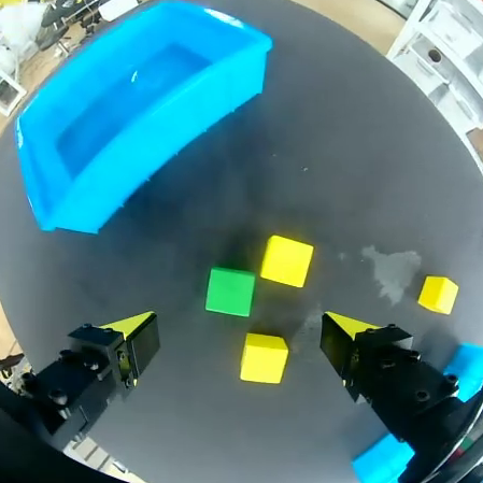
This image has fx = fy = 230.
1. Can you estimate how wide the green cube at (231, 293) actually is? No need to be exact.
3 centimetres.
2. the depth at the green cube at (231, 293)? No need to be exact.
15 centimetres.
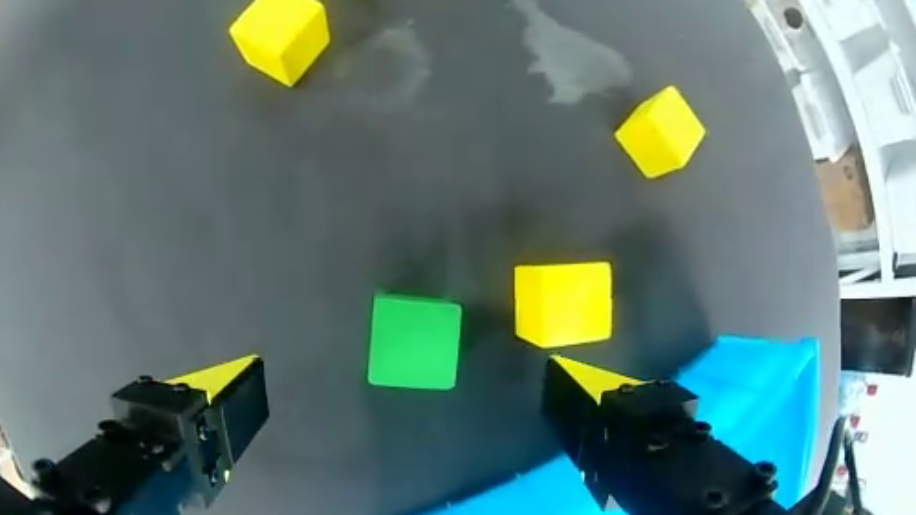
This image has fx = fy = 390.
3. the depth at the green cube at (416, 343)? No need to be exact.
12 centimetres.
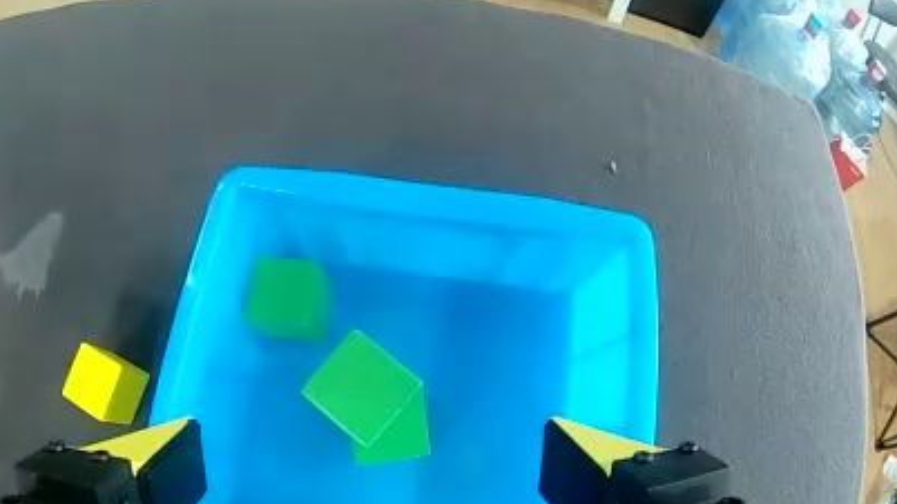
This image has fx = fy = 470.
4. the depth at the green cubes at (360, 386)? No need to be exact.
15 centimetres.
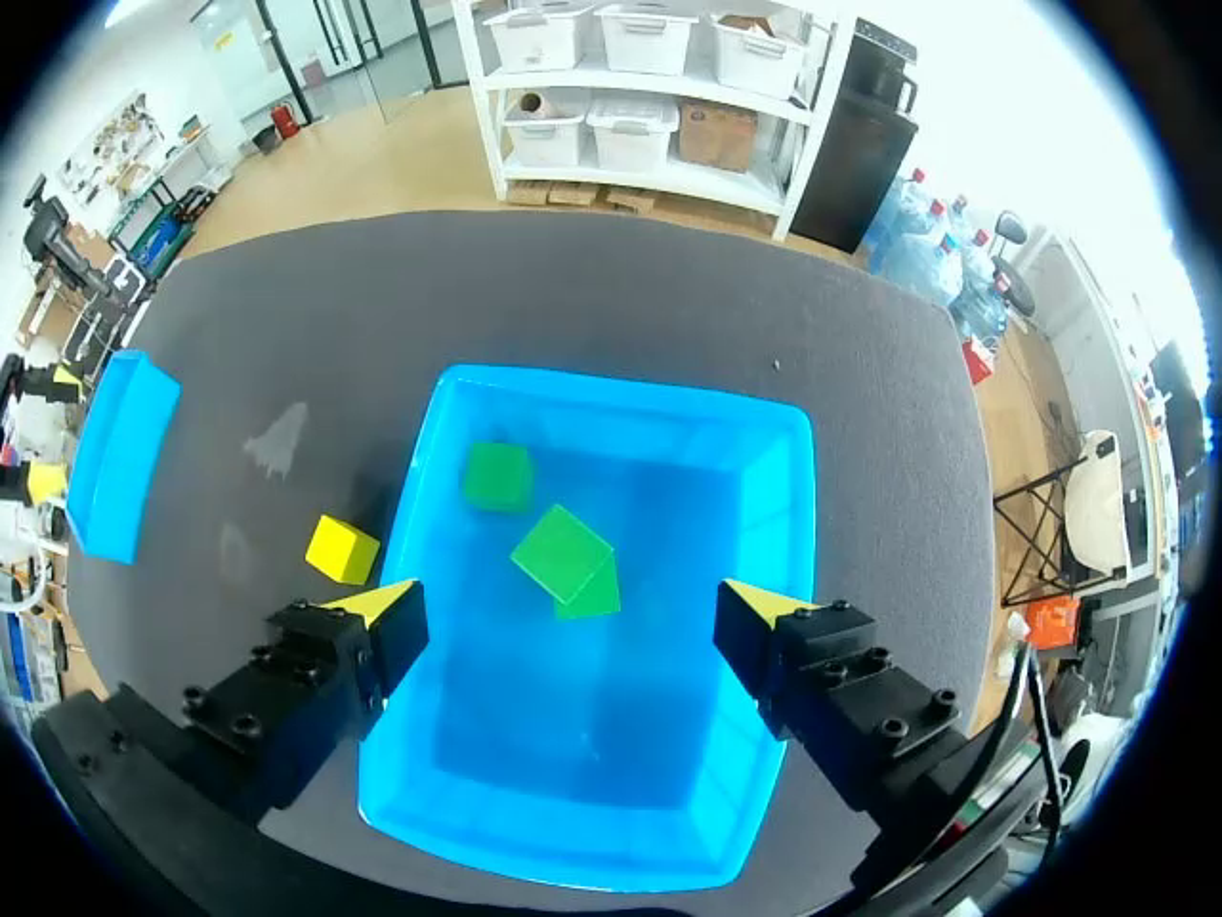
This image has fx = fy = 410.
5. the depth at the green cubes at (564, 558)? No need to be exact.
15 centimetres.
